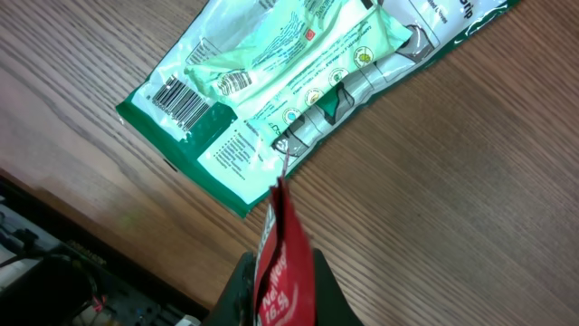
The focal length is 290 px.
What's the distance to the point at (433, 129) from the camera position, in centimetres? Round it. ~22 centimetres
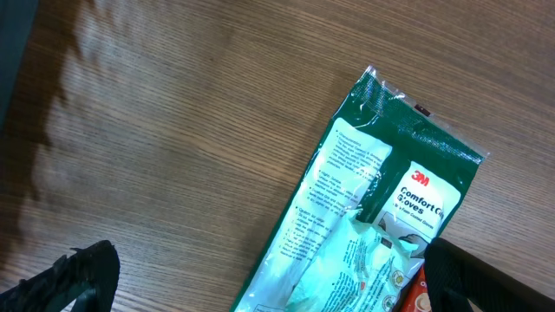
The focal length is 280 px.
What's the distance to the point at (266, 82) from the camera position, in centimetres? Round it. ~23 centimetres
